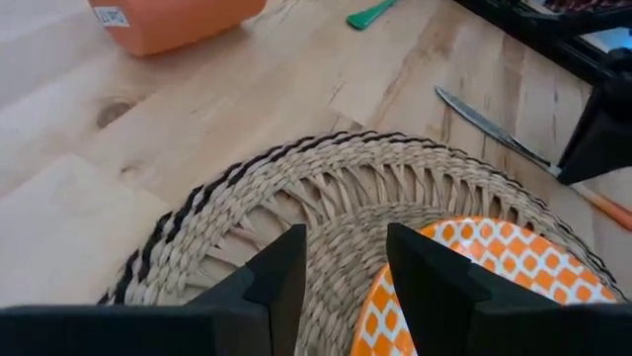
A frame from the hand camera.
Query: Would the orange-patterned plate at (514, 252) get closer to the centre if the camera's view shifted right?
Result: yes
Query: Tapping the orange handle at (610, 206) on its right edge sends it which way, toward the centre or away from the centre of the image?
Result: toward the centre
